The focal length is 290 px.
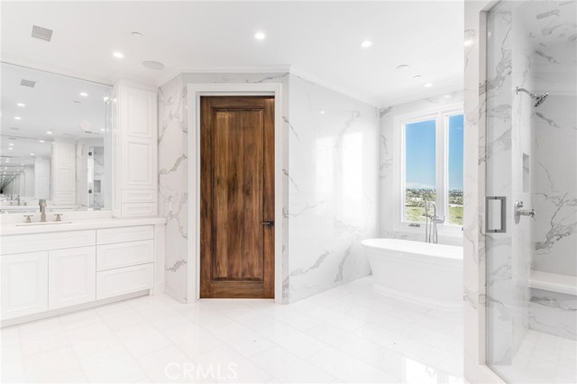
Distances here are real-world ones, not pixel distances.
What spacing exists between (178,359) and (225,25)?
2.60 meters

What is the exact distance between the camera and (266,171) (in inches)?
126

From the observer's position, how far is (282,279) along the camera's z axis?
313 cm

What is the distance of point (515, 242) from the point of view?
168cm

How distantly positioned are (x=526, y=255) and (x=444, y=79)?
2573 mm

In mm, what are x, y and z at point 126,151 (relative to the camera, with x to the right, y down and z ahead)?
(-1876, -465, 3350)

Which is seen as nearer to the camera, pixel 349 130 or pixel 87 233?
pixel 87 233

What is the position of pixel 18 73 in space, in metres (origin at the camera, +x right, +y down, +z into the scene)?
(-2.67, -1.17, 2.86)

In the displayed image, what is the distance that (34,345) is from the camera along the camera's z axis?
7.43ft

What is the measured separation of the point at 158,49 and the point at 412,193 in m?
3.65

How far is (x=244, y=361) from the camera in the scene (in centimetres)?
207

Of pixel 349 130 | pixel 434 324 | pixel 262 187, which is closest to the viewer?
pixel 434 324

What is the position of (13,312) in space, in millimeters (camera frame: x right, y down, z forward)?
(-2420, 1061, 2547)

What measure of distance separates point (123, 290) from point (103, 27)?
258 cm

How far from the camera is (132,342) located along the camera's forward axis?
231 cm

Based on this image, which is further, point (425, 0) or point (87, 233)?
point (87, 233)

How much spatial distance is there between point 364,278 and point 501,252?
2.58 metres

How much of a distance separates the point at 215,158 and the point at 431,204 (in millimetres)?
2900

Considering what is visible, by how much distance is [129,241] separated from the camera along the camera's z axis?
3.24m

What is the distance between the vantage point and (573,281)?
152cm

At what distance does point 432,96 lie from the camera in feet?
13.0

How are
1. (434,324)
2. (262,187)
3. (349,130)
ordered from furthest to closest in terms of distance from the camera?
1. (349,130)
2. (262,187)
3. (434,324)

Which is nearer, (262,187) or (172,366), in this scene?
(172,366)
